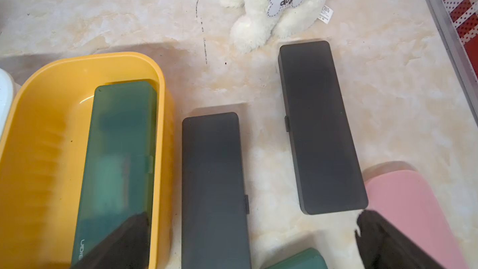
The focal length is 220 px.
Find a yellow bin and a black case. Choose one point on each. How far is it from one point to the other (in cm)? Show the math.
Yellow bin: at (20, 247), depth ≈ 22.7 cm
Black case: at (332, 191), depth ≈ 23.9 cm
Difference across the image ≈ 32.5 cm
Depth difference = 23.9 − 22.7 = 1.2 cm
Distance = √(difference across the image² + depth difference²) = √(32.5² + 1.2²) = 32.5 cm
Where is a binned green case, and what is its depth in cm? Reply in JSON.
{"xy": [116, 196], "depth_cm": 24.1}
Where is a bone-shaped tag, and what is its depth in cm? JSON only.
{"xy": [283, 0], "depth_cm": 25.6}
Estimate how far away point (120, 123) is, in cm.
26.9
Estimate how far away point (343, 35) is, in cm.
33.9
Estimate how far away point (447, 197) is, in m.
0.259
